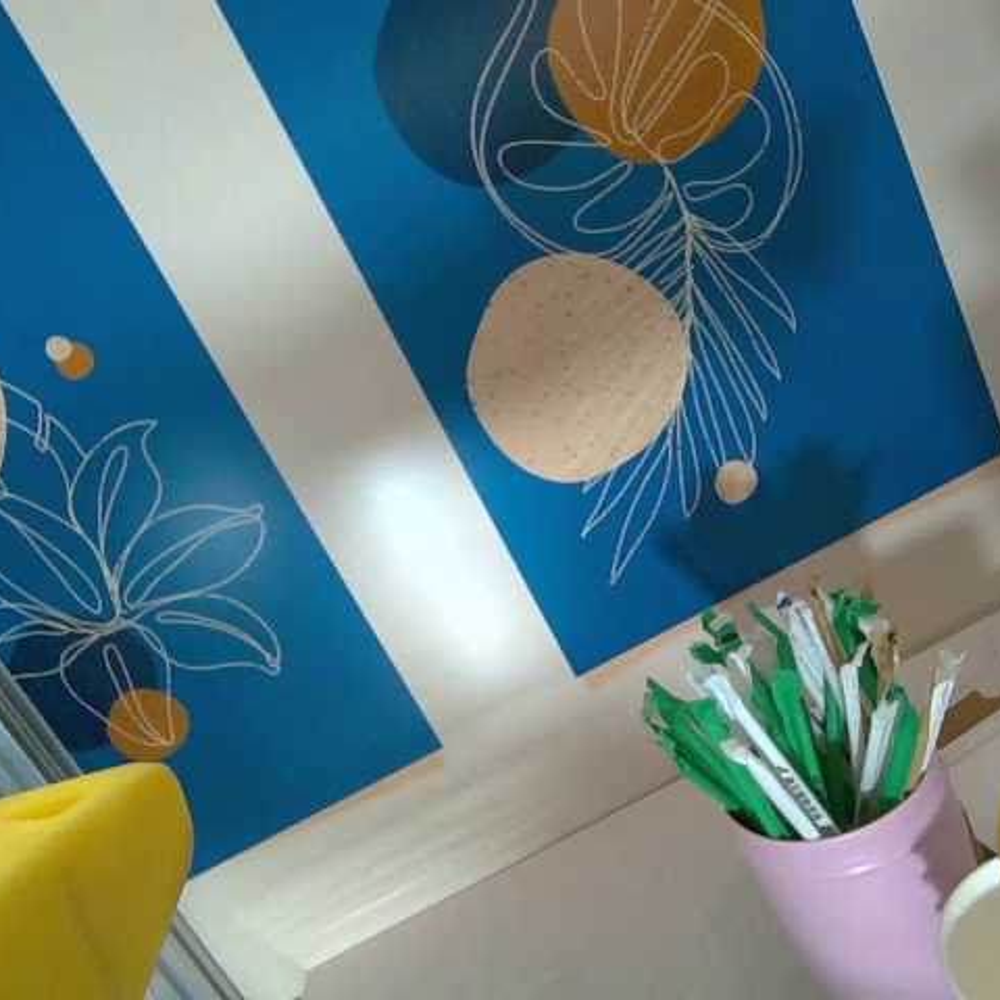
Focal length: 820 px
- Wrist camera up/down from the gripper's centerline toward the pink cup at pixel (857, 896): Down
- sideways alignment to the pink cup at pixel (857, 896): 5 inches right
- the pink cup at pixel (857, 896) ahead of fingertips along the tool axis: 7 inches
